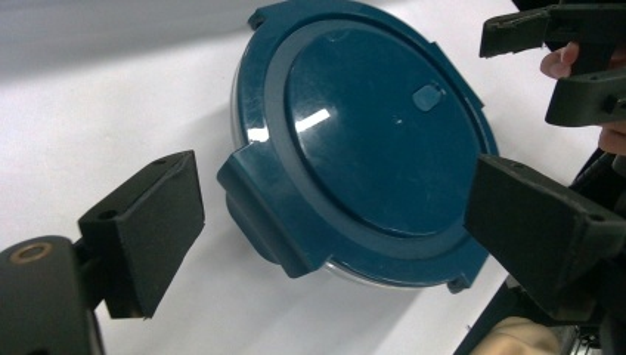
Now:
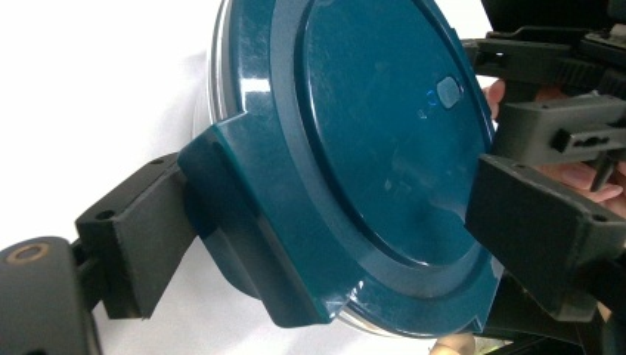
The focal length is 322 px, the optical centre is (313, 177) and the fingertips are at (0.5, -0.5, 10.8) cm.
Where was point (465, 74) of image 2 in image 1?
[449, 78]
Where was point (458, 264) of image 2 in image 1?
[443, 234]
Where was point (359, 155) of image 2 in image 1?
[339, 158]
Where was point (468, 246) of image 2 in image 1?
[453, 220]
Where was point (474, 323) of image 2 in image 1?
[462, 277]
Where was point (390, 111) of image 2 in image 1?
[368, 125]
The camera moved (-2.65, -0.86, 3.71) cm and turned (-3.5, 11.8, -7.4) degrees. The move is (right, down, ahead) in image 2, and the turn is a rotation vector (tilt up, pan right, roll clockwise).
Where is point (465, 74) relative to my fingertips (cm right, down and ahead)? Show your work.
Same point in image 1: (449, 78)
Lens distortion: small
Corrected for the turn = (449, 78) rotated by (3.5, -11.8, 7.4) degrees = (390, 77)
Shift in x = 390 - 465 = -75 px
Pixels from centre = 390 - 313 = 77 px
Depth = (focal length * move right - pixels from centre * move ahead) / shift = (322 * (-2.65) - 77 * 3.71) / (-75) = (-853.3 - 285.67) / (-75) = -1138.97 / (-75) = 15.2 cm
Right of the camera = (x - centre x) * depth / focal length = (465 - 313) * 15.2 / 322 = 7.2 cm
Down from the camera = (y - centre y) * depth / focal length = (74 - 177) * 15.2 / 322 = -4.9 cm
From the fingertips = (right, down, depth) - fingertips = (7.2, -4.9, 15.2) - (0.5, -0.5, 10.8) = (6.7, -4.4, 4.4) cm
If I closed now, would that point be between the fingertips? no
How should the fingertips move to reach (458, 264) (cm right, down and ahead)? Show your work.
Same point in image 1: (443, 234)
Lens distortion: small
Corrected for the turn = (443, 234) rotated by (3.5, -11.8, 7.4) degrees = (364, 222)
Shift in x = 364 - 458 = -94 px
Pixels from centre = 364 - 313 = 51 px
Depth = (focal length * move right - pixels from centre * move ahead) / shift = (322 * (-2.65) - 51 * 3.71) / (-94) = (-853.3 - 189.21) / (-94) = -1042.51 / (-94) = 11.1 cm
Right of the camera = (x - centre x) * depth / focal length = (458 - 313) * 11.1 / 322 = 5.0 cm
Down from the camera = (y - centre y) * depth / focal length = (264 - 177) * 11.1 / 322 = 3.0 cm
From the fingertips = (right, down, depth) - fingertips = (5.0, 3.0, 11.1) - (0.5, -0.5, 10.8) = (4.5, 3.5, 0.3) cm
If I closed now, would that point be between the fingertips? no
